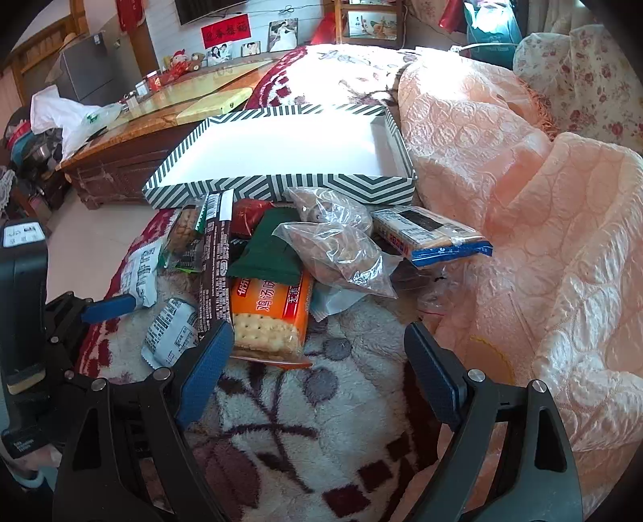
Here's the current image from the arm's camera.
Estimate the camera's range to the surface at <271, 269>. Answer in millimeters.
166 mm.

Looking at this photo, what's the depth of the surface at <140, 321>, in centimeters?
19.2 cm.

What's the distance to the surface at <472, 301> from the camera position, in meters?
0.145 m.

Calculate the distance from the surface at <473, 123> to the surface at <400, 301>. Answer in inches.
10.2 in.

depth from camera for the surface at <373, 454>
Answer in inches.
5.3 in.

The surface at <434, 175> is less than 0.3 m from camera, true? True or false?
True.

